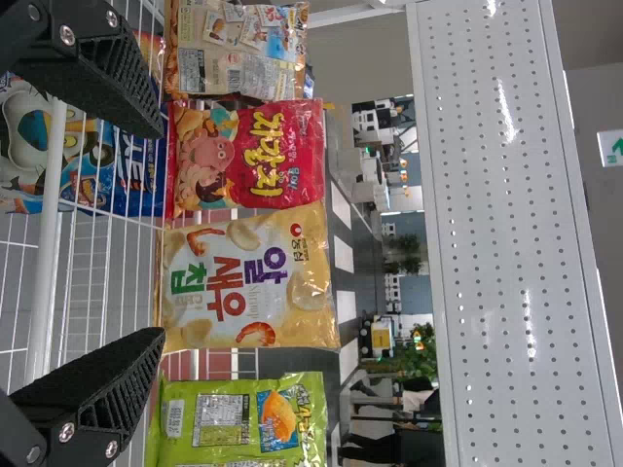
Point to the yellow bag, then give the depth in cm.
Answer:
(248, 277), 47.0 cm

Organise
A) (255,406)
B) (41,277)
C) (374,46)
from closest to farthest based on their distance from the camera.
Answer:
(41,277)
(255,406)
(374,46)

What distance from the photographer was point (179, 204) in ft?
1.68

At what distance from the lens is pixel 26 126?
0.51 meters

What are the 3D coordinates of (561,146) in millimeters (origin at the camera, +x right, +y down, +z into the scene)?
(312, -109, 484)

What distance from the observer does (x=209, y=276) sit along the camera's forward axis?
0.48 m

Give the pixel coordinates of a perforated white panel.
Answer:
(506, 234)

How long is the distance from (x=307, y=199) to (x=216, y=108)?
18.2cm

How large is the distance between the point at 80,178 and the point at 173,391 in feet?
1.02

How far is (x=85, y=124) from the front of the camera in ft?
1.71

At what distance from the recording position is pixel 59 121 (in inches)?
14.38

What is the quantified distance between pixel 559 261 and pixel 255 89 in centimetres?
46.5

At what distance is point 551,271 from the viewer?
461 millimetres

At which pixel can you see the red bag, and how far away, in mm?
(248,157), 520 mm

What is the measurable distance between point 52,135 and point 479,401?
0.54 metres

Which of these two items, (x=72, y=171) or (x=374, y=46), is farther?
(x=374, y=46)

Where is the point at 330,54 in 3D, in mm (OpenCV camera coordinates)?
(83, -1008, 2176)

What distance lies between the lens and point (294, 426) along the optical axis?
1.565 feet

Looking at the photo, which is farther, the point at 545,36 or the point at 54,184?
the point at 545,36

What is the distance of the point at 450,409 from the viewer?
0.46 meters
